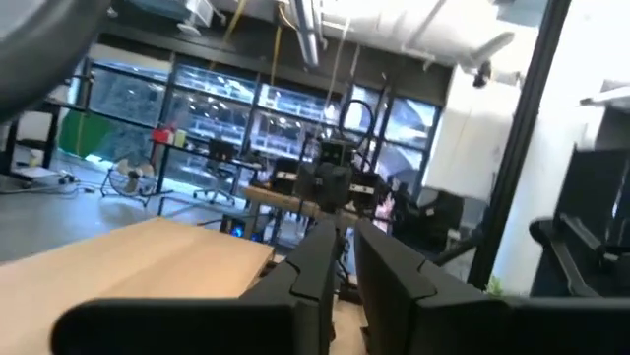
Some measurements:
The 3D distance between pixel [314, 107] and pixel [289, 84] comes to 0.46 m.
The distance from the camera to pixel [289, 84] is 4.29 m.
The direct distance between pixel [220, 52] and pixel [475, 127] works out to 3.49 m.
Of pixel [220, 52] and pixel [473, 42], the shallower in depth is pixel [473, 42].
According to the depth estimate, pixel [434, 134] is 4.15 m from the camera.
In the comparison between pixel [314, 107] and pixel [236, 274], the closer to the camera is pixel [236, 274].
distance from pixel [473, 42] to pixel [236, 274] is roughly 3.98 m
